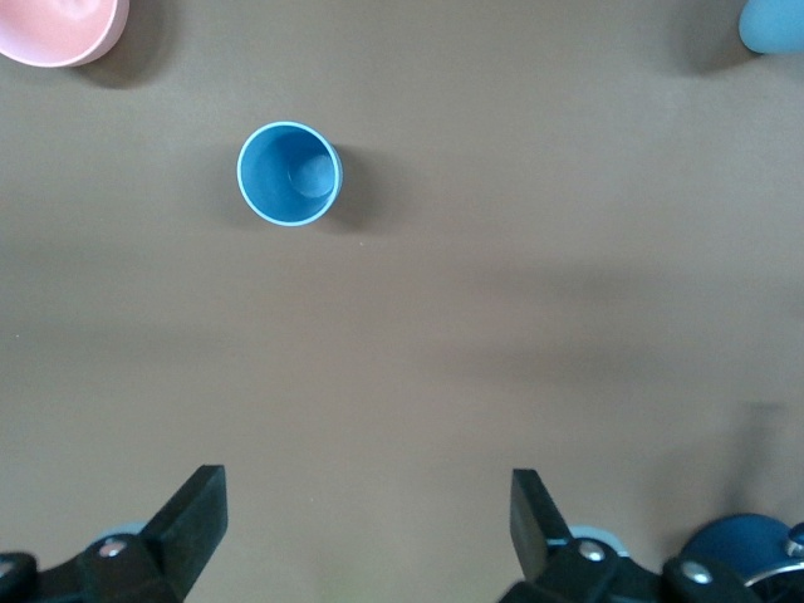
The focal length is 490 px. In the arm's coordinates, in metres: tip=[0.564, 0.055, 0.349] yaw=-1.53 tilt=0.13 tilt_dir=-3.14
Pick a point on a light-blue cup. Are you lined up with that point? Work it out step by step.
Light-blue cup: pixel (289, 166)
Going straight down, the gripper lands at: (392, 278)
Gap right in the picture ~ -0.098 m
Gap up in the picture ~ 0.113 m
Picture right, in the arm's axes = (cos(yaw), sin(yaw)) = (cos(-1.53), sin(-1.53)) = (0.041, -0.999)
Picture up, in the arm's axes = (-sin(yaw), cos(yaw)) = (0.999, 0.041)
Move = gap right * picture right + gap up * picture up = -0.098 * (0.041, -0.999) + 0.113 * (0.999, 0.041) = (0.109, 0.103) m
Target = tip + move = (0.564, 0.055) + (0.109, 0.103) = (0.673, 0.158) m
Distance to move = sqrt(0.109**2 + 0.103**2) = 0.150 m
Lined up (within 0.02 m)? 0.150 >= 0.02, so no
